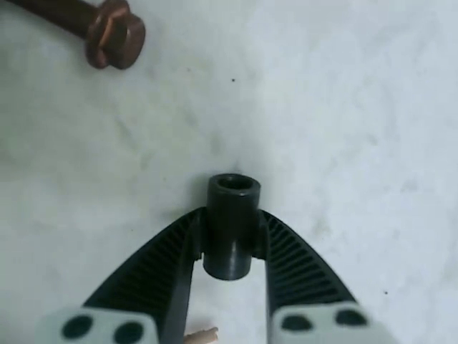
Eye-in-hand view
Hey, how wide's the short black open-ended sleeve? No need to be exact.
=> 2 centimeters
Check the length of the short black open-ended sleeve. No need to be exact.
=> 4 centimeters
